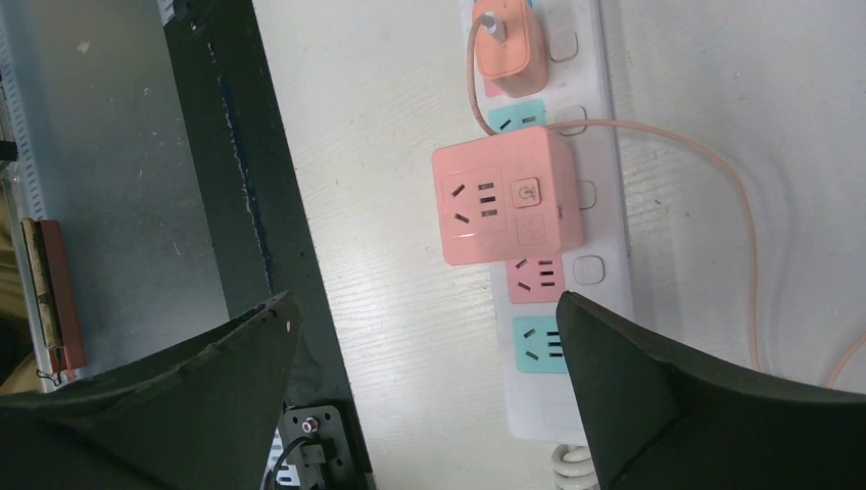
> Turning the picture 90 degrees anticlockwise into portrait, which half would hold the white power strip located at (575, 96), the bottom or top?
top
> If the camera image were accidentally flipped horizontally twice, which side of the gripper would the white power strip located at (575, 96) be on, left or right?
right
